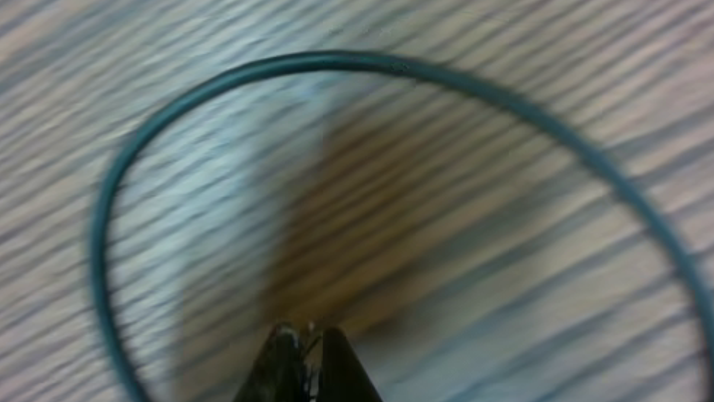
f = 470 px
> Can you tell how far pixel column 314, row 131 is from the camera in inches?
Approximately 4.2 inches.
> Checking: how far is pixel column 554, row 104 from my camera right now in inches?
4.3 inches, roughly.
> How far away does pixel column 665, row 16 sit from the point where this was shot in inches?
Estimated at 4.2 inches.
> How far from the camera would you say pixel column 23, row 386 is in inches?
The camera is 4.3 inches from pixel column 23, row 386.
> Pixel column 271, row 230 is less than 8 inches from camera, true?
yes
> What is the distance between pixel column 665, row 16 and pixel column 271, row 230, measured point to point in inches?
That's roughly 3.9 inches.
